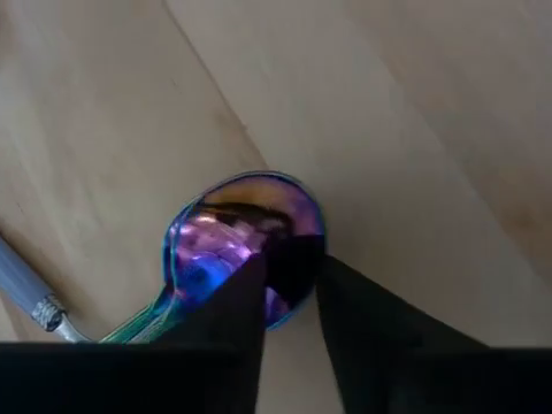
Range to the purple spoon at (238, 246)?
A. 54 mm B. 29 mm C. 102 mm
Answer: C
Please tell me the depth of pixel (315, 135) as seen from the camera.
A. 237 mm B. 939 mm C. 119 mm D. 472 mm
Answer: C
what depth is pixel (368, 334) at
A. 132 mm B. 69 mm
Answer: B
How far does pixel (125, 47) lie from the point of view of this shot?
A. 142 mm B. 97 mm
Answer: A
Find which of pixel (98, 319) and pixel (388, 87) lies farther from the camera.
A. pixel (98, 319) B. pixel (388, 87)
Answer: A
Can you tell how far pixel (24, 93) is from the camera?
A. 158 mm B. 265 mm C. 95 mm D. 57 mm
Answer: A
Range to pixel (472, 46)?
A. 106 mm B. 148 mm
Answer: A
